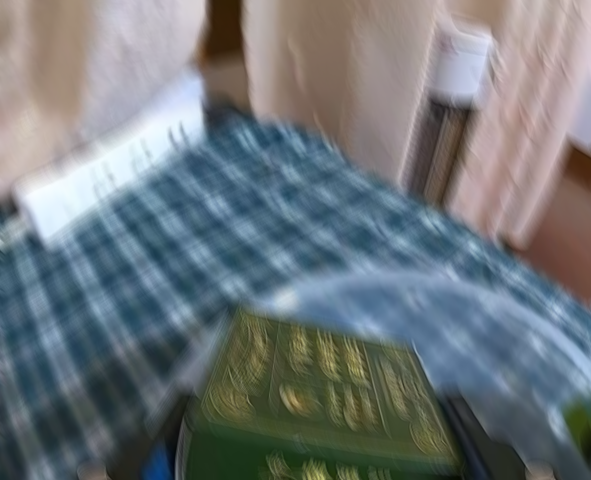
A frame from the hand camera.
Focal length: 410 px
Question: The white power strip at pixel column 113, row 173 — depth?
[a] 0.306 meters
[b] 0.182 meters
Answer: a

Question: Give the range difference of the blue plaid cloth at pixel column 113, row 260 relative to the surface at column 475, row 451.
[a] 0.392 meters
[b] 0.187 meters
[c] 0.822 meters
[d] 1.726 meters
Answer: b

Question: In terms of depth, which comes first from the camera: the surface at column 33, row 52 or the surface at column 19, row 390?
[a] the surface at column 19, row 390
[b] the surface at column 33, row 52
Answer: a

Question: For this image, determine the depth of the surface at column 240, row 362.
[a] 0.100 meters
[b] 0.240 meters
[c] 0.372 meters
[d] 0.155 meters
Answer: a

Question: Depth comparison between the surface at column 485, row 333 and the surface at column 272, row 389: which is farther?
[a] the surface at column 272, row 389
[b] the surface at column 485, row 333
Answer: b

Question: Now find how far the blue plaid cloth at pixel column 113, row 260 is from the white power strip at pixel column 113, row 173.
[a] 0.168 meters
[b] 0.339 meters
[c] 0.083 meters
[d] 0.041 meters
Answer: c

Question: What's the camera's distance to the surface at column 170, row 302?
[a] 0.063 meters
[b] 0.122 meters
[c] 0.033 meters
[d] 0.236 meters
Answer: d

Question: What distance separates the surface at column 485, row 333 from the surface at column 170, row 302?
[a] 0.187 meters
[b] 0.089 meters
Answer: a

